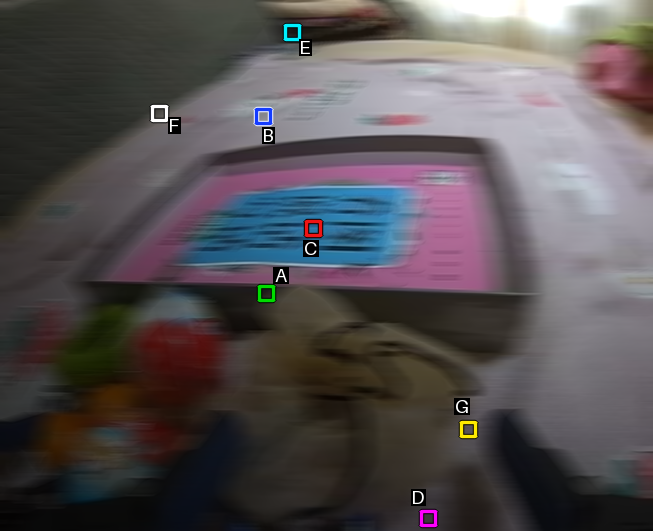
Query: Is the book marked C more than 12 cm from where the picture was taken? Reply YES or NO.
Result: YES
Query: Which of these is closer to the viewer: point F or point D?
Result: point D
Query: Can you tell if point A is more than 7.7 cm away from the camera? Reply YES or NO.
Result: YES
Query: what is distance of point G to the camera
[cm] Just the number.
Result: 12.9
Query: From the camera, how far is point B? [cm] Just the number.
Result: 54.9
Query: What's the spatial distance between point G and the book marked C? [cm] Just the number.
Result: 17.9
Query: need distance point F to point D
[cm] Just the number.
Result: 117.1
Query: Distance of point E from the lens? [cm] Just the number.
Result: 164.7
